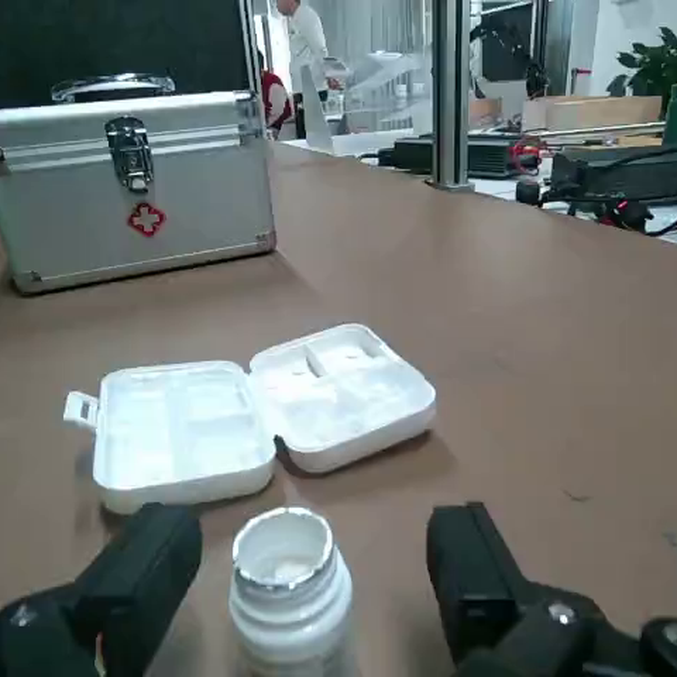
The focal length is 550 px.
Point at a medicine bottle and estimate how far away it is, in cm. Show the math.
Location: (289, 605)
Opposite edges: (229, 591), (351, 591)
Size in the image = 351 − 229 = 122 px
Physical size ≈ 3.1 cm
Distance = focal length × physical size ÷ size in the image = 550 × 3.1 ÷ 122 = 14.0 cm
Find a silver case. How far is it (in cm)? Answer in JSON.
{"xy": [127, 175], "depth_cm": 48.3}
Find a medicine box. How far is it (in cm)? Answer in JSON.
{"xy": [264, 411], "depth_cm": 27.3}
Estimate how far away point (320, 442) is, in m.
0.241
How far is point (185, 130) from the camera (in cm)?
49.3
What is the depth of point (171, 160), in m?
0.497
